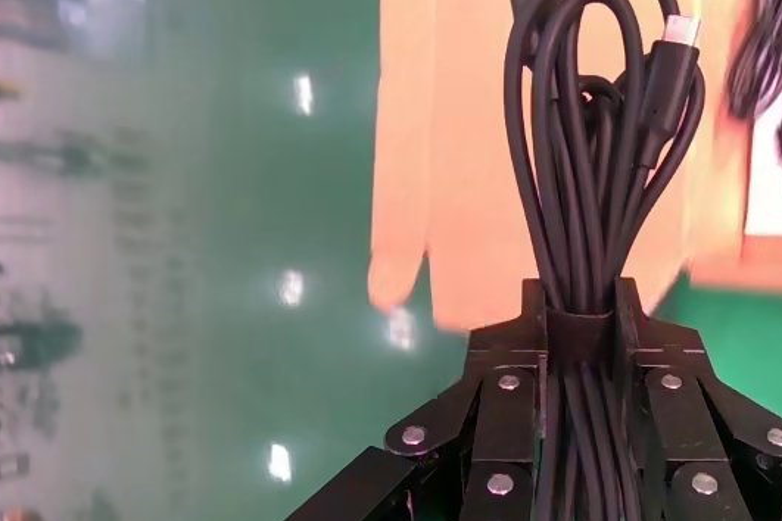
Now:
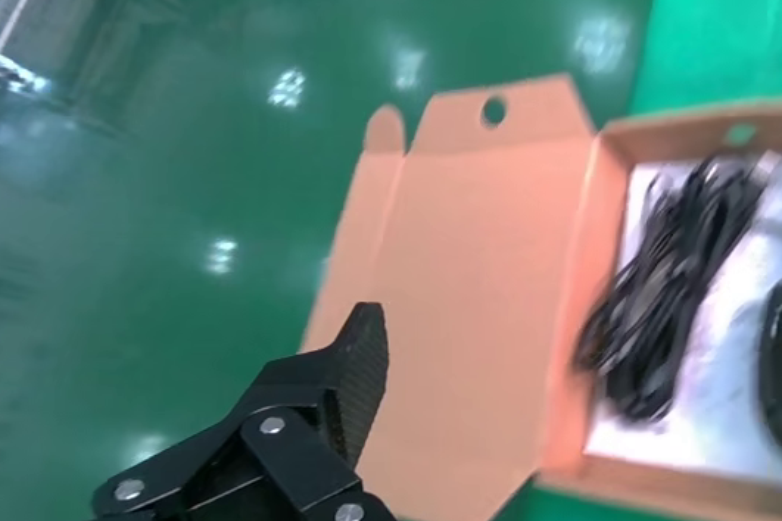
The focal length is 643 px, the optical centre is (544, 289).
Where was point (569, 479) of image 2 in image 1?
[729, 267]
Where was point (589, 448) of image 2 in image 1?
[752, 225]
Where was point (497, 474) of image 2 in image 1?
[638, 275]
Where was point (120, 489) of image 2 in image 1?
on the gripper
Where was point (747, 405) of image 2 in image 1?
out of view
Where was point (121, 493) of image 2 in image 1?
on the gripper
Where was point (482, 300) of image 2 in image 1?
[582, 58]
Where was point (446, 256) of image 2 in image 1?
hidden
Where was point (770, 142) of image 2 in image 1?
out of view
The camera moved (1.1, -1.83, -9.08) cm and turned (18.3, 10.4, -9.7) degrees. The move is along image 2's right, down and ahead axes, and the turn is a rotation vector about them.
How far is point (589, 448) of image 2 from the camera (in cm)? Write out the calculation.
Match in image 1: (752, 225)
Lens distortion: small
Without the rotation = (752, 225) rotated by (-18.3, -10.4, 9.7) degrees = (623, 457)
Parallax in x = 623 - 589 = 34 px
Pixels from centre = 623 - 544 = 79 px
Depth = (focal length * move right - pixels from centre * move ahead) / parallax = (643 * 1.1 - 79 * (-9.08)) / 34 = (707.3 - (-717.32)) / 34 = 1424.62 / 34 = 41.9 cm
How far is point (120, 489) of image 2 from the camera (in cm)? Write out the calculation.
Match in image 1: it moves with the camera, so can't triangulate
Estimated depth ~ 9.5 cm
